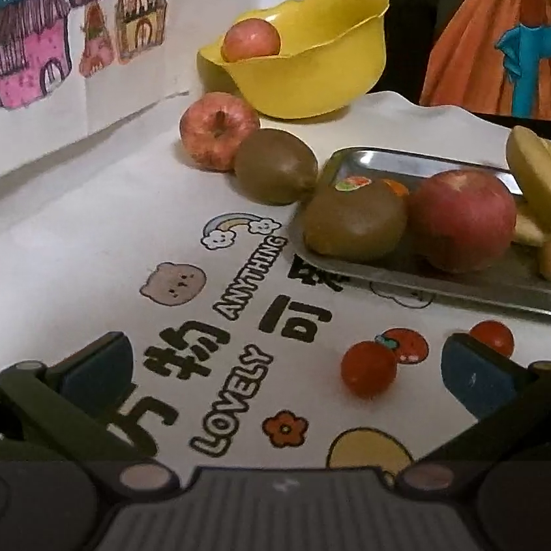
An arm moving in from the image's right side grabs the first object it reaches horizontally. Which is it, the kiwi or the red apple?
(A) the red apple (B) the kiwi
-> A
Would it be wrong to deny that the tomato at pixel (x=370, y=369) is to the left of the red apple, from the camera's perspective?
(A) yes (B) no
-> A
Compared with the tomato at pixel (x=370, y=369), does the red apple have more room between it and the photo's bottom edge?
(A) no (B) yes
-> B
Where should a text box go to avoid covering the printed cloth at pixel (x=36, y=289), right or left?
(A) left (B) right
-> B
